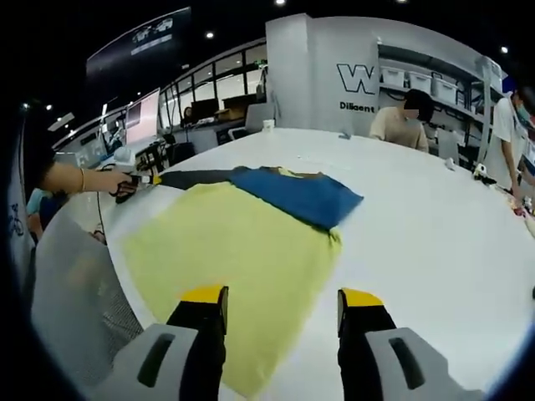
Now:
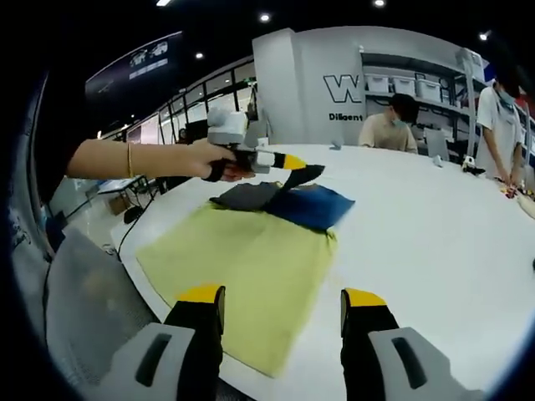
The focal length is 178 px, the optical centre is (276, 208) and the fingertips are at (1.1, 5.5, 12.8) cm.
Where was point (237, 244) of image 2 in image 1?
[233, 235]
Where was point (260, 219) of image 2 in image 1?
[259, 209]
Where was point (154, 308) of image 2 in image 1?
[130, 299]
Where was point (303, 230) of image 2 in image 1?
[304, 226]
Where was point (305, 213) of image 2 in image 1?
[308, 206]
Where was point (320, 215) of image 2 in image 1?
[324, 211]
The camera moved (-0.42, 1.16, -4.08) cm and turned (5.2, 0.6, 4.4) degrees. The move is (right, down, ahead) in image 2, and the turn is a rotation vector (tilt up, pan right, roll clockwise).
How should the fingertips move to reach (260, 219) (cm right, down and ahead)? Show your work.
Match in image 1: (259, 209)
Lens distortion: small
Without the rotation = (259, 209) rotated by (-5.2, -0.6, -4.4) degrees = (258, 227)
Shift in y = 227 - 219 = 8 px, too small to triangulate
Depth by eye ≈ 38.0 cm
Right of the camera = (x - centre x) × depth / focal length = (260 - 276) × 38.0 / 178 = -3.4 cm
Down from the camera = (y - centre y) × depth / focal length = (219 - 208) × 38.0 / 178 = 2.3 cm
Offset = (right, down, depth) - fingertips = (-3.4, 2.3, 38.0) - (1.1, 5.5, 12.8) = (-4.5, -3.2, 25.2) cm
Between the fingers? no
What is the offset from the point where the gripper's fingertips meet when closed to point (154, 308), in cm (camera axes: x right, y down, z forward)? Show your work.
Match in image 1: (130, 299)
Lens distortion: too large to triangulate
Depth by eye ≈ 19.3 cm
Right of the camera ≈ -18.9 cm
Down from the camera ≈ 15.5 cm
Offset = (right, down, depth) - fingertips = (-18.9, 15.5, 19.3) - (1.1, 5.5, 12.8) = (-20.0, 10.0, 6.5) cm
Between the fingers? no
